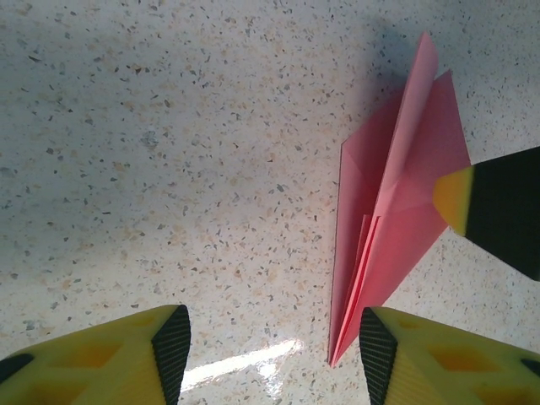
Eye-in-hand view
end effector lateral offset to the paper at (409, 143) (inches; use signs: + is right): +3.5
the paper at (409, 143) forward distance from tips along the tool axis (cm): 14.4
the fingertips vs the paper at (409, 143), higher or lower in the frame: lower
